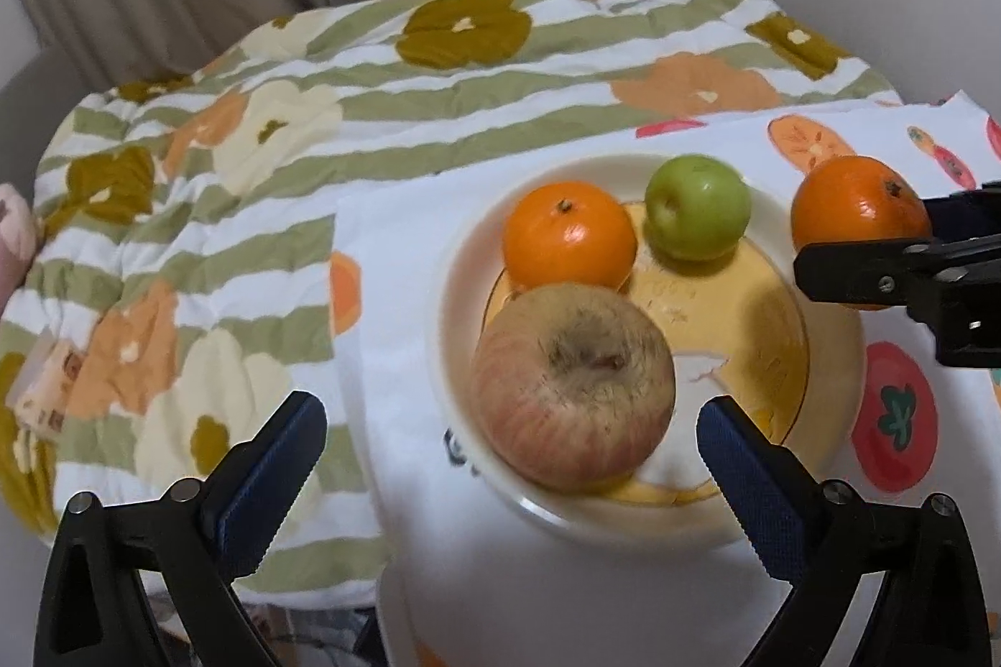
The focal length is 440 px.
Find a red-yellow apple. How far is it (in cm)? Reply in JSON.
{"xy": [574, 386], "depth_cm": 12.5}
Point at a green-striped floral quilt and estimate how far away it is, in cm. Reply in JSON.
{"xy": [265, 154], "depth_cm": 62.2}
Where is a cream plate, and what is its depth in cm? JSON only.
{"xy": [459, 277], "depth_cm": 20.0}
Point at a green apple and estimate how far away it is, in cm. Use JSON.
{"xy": [698, 206], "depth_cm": 18.8}
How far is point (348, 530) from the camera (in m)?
0.394
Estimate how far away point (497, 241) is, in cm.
21.7
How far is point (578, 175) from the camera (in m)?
0.232
